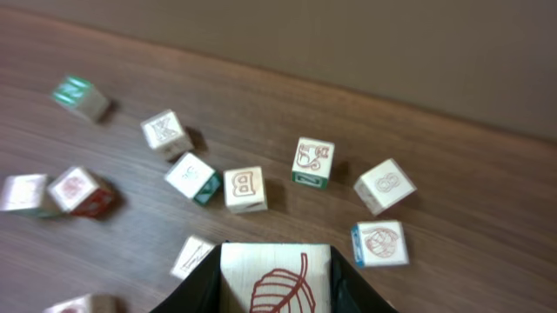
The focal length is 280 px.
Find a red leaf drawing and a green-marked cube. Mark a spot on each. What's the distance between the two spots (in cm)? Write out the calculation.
Red leaf drawing: at (281, 294), depth ≈ 8.0 cm
Green-marked cube: at (312, 164), depth ≈ 22.7 cm
Offset across the image ≈ 4.2 cm
Depth offset = 22.7 - 8.0 = 14.7 cm
Distance = √(offset across the image² + depth offset²) = √(4.2² + 14.7²) = 15.3 cm
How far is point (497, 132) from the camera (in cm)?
26.2
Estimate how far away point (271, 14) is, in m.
0.242
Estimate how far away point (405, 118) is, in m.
0.272
